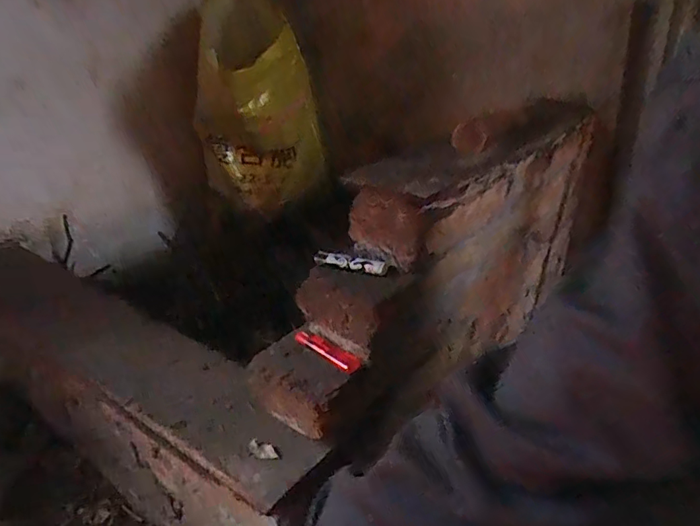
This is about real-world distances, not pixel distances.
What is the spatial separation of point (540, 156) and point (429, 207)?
1.116 ft

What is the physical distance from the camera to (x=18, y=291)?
107.2cm

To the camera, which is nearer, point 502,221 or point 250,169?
point 502,221

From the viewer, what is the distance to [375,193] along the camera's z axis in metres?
0.55

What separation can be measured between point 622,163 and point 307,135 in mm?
659

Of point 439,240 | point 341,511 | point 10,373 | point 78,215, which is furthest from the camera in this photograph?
point 78,215

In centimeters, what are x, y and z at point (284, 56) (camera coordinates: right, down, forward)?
(-13.7, -42.9, 102.6)

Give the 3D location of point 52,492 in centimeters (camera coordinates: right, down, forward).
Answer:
(-52.1, 40.2, 86.4)

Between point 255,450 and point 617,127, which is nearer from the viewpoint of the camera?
point 255,450

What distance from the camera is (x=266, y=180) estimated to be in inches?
45.80

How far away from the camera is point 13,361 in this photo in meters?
1.10

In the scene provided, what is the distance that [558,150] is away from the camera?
0.82 meters

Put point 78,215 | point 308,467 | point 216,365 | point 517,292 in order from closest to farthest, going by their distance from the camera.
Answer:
point 308,467
point 216,365
point 517,292
point 78,215

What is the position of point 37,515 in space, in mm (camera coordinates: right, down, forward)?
(-516, 415, 814)

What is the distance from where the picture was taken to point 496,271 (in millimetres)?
738

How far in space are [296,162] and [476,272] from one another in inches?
24.48

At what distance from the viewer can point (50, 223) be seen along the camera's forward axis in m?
1.04

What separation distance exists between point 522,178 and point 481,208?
0.15 meters

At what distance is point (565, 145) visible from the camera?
0.84 m

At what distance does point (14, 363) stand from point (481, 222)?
106.4cm

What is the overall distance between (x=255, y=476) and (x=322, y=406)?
0.334ft

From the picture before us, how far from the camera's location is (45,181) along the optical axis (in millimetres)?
1117

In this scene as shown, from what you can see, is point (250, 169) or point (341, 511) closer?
point (341, 511)
